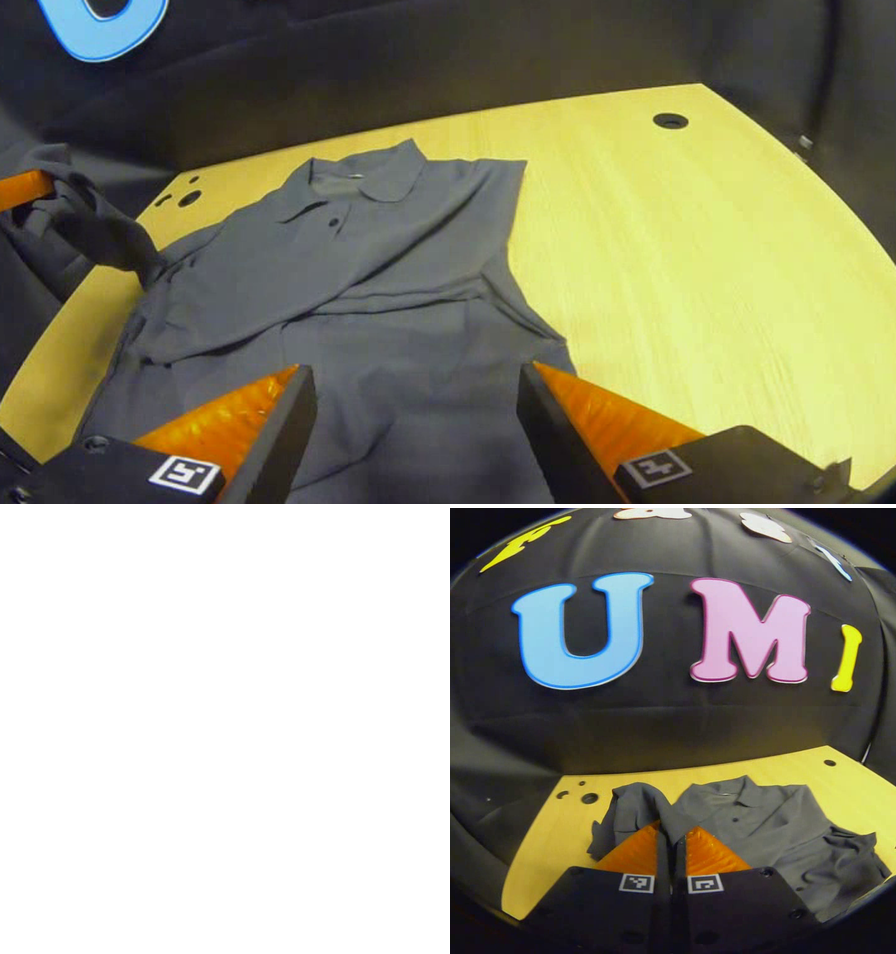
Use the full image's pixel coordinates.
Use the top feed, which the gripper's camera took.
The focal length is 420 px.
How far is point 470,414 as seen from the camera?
0.821 feet

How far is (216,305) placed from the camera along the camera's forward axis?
15.05 inches

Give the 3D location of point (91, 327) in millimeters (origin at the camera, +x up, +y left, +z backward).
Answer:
(-147, 497, -402)

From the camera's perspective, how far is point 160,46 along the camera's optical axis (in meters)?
0.446

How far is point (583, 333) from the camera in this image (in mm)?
298

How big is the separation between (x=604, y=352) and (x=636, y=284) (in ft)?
0.263

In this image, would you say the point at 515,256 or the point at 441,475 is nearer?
the point at 441,475

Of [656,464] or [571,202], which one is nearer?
[656,464]

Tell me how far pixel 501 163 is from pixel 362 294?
9.36 inches

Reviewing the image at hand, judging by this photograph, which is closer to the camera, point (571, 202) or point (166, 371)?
point (166, 371)

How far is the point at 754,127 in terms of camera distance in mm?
459

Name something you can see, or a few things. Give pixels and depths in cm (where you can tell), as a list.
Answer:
- raised sleeve (86, 223)
- shirt (384, 329): 32.8 cm

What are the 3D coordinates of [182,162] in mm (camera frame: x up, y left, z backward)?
(200, 560, -710)

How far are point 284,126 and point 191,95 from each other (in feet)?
0.605

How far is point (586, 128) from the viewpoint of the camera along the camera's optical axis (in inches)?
21.60

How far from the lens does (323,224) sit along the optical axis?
494mm

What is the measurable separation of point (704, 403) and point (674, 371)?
39 millimetres

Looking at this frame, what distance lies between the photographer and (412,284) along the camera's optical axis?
1.175 ft
